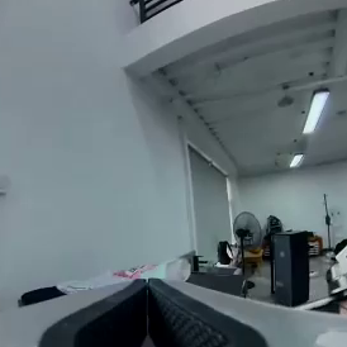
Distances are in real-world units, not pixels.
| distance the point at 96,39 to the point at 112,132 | 2.6 feet |
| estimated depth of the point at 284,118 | 10.3 feet |
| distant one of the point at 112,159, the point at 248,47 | the point at 248,47 |
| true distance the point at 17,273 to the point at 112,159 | 2.9 feet |
